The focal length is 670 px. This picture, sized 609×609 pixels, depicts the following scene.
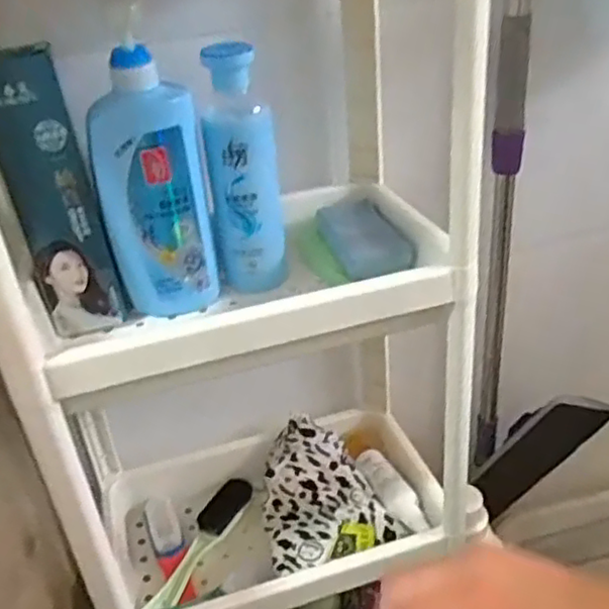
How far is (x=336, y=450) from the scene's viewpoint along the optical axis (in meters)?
0.803

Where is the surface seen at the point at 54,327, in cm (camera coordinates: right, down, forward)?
(-21.8, 2.0, 58.1)

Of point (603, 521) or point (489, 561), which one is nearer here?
point (489, 561)

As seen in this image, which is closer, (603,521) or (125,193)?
(125,193)

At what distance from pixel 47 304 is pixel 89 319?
0.037 meters

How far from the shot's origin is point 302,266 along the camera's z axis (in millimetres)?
654

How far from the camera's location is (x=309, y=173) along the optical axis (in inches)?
29.10

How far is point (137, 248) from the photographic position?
579 mm

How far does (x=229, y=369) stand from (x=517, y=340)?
0.549 m

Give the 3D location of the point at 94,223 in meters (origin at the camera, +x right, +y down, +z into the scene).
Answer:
(-0.175, -0.067, 0.558)

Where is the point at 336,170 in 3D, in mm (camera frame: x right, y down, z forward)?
(34, -143, 718)

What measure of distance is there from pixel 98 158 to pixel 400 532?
0.475 meters

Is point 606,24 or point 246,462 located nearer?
point 606,24

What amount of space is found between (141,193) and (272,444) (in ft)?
1.283

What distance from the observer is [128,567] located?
29.37 inches

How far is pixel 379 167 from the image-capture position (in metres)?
0.680

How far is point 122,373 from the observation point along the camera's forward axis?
0.474 metres

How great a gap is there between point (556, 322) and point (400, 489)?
34.6cm

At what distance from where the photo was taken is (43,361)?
17.66 inches

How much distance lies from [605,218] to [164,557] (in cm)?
65.4

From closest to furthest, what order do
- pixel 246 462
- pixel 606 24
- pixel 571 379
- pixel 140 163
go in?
pixel 140 163
pixel 606 24
pixel 246 462
pixel 571 379

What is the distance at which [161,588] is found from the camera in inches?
28.05

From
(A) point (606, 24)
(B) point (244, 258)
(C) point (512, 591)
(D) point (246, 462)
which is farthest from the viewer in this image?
(D) point (246, 462)
